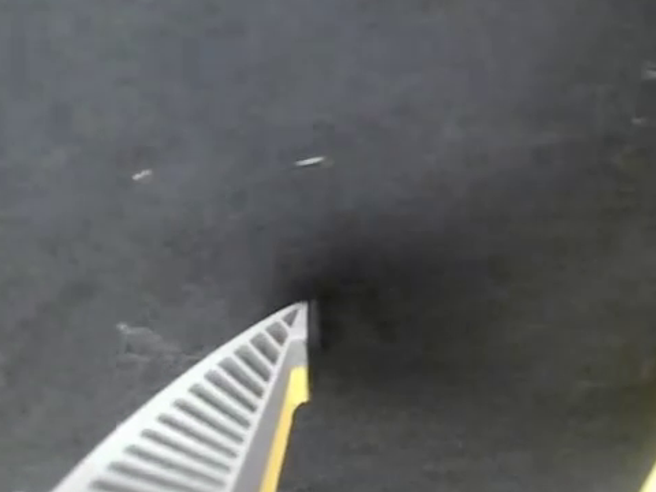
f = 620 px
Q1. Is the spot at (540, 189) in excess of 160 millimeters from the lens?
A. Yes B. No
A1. B.

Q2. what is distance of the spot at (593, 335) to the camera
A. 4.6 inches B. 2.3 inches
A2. A.

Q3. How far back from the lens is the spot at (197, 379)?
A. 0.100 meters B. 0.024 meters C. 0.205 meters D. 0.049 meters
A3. A.

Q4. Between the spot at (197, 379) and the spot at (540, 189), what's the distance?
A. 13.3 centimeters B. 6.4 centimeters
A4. B.

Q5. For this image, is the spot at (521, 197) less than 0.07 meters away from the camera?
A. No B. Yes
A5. A.

